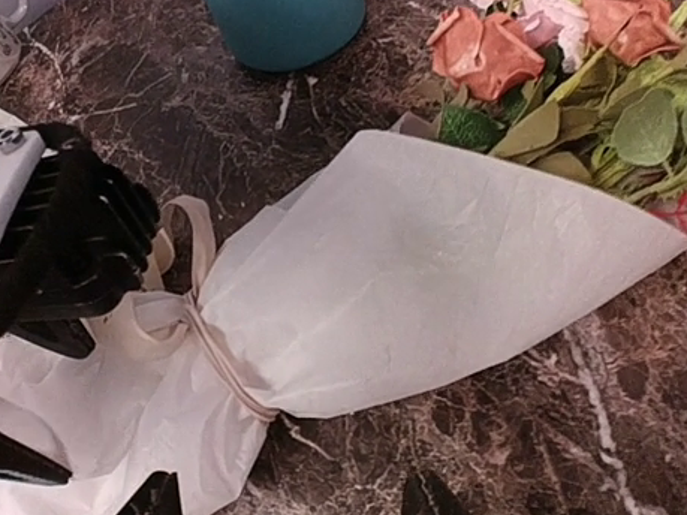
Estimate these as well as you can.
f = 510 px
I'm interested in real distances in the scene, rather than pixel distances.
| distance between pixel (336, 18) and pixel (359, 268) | 0.180 m |
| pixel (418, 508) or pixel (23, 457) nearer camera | pixel (418, 508) |
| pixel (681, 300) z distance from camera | 0.206 m |
